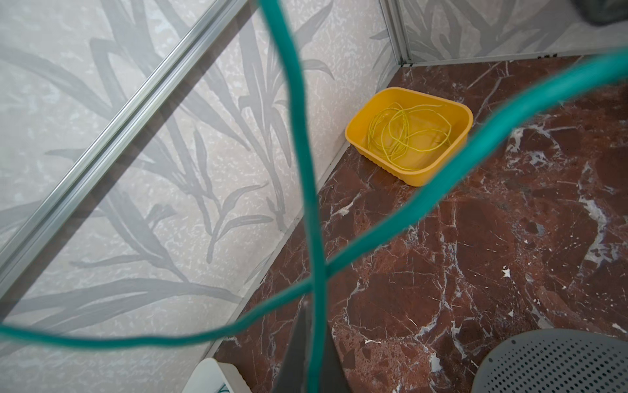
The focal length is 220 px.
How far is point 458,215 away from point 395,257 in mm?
126

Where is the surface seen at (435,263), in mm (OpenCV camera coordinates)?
(204, 106, 368)

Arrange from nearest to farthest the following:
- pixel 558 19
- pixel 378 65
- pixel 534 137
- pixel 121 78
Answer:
pixel 121 78 → pixel 534 137 → pixel 558 19 → pixel 378 65

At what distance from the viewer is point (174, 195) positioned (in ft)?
1.350

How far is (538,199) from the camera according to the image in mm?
335

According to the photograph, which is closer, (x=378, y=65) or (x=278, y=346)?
(x=278, y=346)

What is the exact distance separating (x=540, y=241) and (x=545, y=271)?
1.53 inches

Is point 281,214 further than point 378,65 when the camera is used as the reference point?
No

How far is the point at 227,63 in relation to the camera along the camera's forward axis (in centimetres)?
40.5

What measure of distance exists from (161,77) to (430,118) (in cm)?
49.5

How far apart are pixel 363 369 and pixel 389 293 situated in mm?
118

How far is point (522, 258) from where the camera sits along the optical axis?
0.313 m

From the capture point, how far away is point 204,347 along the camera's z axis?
1.811ft

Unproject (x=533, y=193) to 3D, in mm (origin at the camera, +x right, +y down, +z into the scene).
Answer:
(342, -4, 341)

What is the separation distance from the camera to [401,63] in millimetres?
689

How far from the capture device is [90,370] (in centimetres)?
40.4

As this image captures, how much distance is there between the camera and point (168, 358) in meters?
0.498
